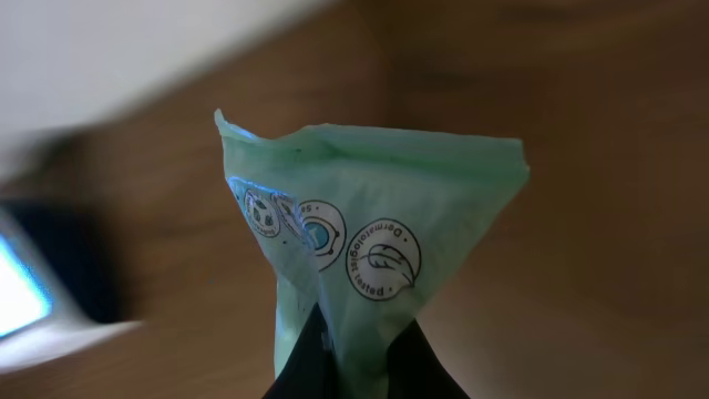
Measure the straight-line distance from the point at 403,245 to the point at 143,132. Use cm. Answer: ~28.7 cm
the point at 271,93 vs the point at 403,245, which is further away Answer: The point at 271,93
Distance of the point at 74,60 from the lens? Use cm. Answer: ~22.3 cm
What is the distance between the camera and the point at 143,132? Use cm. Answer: ~28.7 cm
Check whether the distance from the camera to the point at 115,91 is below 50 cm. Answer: Yes
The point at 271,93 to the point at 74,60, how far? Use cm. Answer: ~12.3 cm
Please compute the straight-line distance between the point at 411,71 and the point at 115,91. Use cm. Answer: ~22.0 cm
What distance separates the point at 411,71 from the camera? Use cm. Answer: ~24.8 cm
